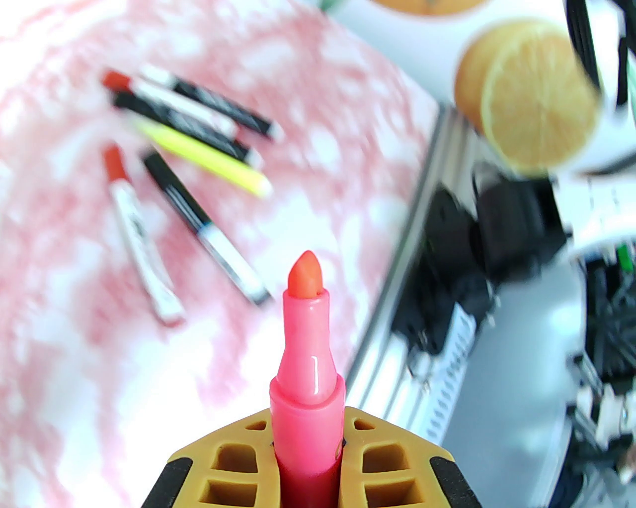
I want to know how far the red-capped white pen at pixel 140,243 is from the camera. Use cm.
About 19.9 centimetres.
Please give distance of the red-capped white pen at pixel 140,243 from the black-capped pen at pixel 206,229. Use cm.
About 4.8 centimetres.
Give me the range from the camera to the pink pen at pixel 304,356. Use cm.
About 5.6 centimetres.
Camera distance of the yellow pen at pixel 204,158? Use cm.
About 24.1 centimetres.
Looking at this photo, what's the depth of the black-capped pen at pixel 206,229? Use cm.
About 22.5 centimetres.
